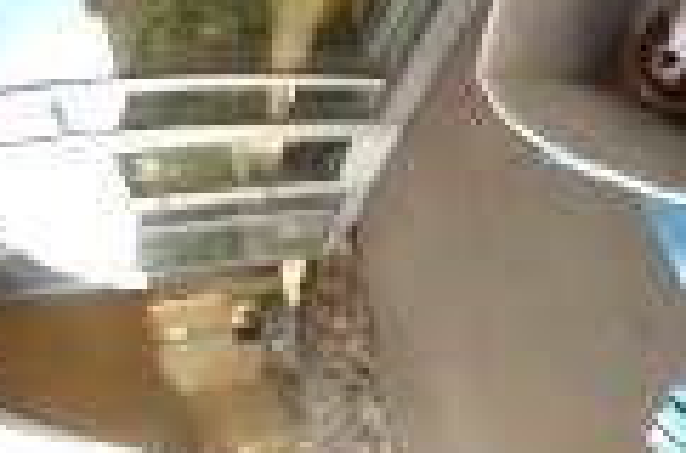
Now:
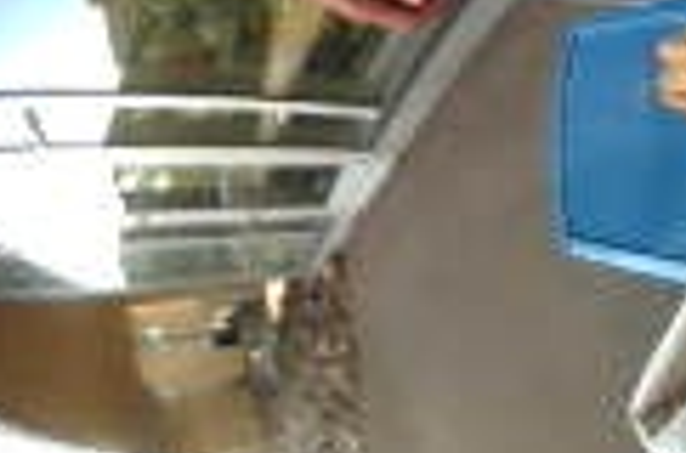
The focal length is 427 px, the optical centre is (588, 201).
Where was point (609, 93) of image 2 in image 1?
hidden
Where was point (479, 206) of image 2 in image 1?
[480, 163]
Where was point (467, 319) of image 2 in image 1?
[475, 272]
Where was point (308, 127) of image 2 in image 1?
[316, 100]
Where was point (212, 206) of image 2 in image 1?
[227, 186]
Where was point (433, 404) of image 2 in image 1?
[448, 361]
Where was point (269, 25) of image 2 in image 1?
[270, 15]
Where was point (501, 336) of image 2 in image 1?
[506, 282]
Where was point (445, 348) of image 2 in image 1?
[456, 303]
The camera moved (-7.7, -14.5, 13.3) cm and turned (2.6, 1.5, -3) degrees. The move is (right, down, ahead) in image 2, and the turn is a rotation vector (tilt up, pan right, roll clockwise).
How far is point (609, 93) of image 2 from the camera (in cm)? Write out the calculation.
Match in image 1: hidden, so can't triangulate
Depth: about 76.1 cm
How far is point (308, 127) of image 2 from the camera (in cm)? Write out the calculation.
Match in image 1: (316, 100)
Lens distortion: too large to triangulate
Depth: about 216.6 cm
